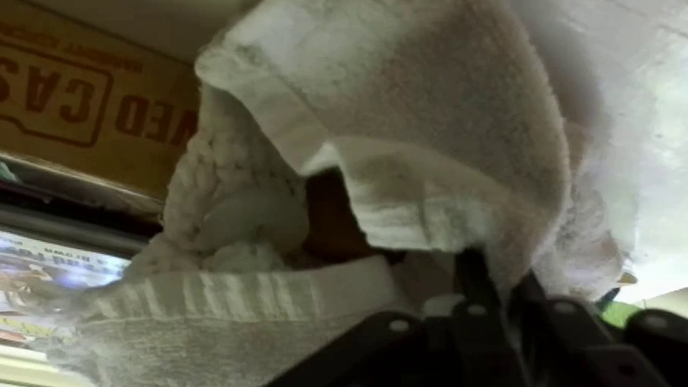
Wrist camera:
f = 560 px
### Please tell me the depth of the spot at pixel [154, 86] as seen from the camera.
Somewhere near 20 centimetres.

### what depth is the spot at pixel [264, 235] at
About 18 centimetres.

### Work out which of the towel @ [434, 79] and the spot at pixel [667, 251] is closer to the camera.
The towel @ [434, 79], by the look of it.

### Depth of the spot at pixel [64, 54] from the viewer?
The depth is 20 centimetres.

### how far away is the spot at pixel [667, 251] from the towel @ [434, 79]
Best guess: 21 centimetres.

